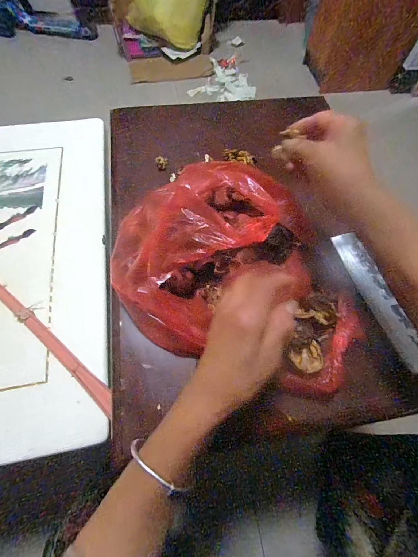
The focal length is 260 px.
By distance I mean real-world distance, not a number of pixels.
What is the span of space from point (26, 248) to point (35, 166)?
0.616 feet

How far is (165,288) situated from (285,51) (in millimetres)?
1796

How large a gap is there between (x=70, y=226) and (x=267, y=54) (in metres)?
1.679

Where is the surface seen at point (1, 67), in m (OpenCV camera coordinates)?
(-1.106, -1.124, 1.396)

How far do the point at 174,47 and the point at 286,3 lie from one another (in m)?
0.618

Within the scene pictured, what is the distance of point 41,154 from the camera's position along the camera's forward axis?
53.0cm

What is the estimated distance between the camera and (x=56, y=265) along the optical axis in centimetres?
42.3

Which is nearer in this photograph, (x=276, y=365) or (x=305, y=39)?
(x=276, y=365)

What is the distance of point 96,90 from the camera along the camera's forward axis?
57.95 inches

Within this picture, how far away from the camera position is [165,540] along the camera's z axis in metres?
0.221

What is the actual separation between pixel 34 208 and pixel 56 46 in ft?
5.434

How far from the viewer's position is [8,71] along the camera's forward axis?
55.39 inches

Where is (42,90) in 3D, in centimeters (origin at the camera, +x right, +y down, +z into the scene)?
(-90.9, -102.7, 143.4)

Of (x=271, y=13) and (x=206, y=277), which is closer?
(x=206, y=277)

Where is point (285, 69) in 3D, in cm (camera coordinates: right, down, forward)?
(44.2, -121.9, 152.5)

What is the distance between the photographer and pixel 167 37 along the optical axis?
4.763 feet

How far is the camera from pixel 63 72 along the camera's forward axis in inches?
56.99

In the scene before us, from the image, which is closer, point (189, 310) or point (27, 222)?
point (189, 310)

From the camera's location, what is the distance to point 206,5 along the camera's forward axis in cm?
137.6

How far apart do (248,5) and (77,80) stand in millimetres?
995

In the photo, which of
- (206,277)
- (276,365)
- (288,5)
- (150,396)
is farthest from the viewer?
(288,5)

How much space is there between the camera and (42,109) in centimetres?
146.1

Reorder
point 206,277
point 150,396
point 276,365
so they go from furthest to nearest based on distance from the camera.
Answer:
1. point 206,277
2. point 150,396
3. point 276,365
